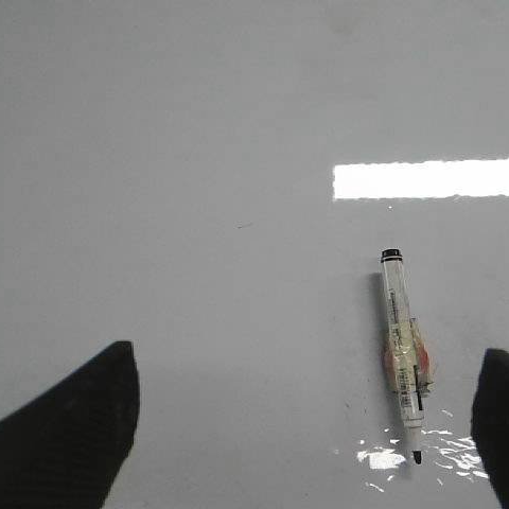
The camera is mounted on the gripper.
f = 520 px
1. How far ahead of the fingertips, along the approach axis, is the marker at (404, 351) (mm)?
~197 mm
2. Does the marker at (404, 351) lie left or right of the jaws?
right
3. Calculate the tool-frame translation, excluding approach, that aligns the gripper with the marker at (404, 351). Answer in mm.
right 65 mm; down 122 mm
